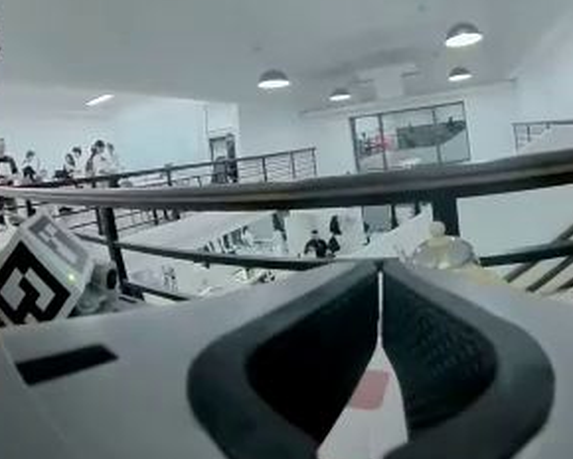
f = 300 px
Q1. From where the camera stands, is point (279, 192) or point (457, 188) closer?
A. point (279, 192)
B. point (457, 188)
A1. B. point (457, 188)

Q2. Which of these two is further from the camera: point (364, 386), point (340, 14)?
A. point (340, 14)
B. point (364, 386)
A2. A. point (340, 14)

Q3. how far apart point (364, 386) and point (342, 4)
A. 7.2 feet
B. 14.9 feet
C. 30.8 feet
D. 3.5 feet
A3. B. 14.9 feet

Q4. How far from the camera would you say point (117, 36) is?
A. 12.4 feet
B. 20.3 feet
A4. A. 12.4 feet

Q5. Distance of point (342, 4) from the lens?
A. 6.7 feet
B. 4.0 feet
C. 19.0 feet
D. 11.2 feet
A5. D. 11.2 feet

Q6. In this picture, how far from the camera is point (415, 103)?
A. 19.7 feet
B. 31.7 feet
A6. A. 19.7 feet

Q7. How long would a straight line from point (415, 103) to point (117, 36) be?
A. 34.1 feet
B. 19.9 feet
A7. B. 19.9 feet

